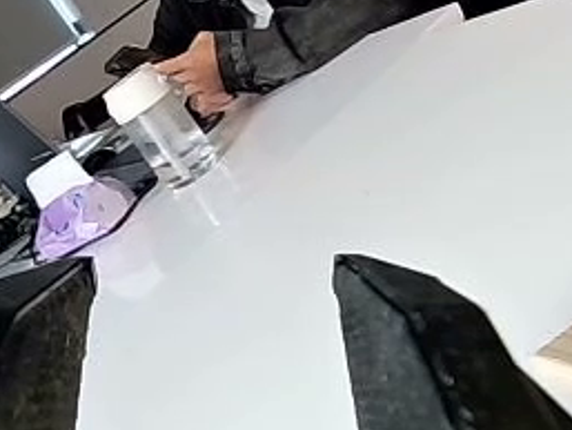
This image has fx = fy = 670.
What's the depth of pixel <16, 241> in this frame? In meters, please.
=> About 1.073 meters
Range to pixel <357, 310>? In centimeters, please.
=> About 9.1 centimeters
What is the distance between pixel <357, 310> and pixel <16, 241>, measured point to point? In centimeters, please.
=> About 108.3 centimeters
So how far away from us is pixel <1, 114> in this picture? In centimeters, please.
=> About 89.7 centimeters
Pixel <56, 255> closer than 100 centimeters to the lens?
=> Yes
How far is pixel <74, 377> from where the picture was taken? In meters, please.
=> About 0.084 meters
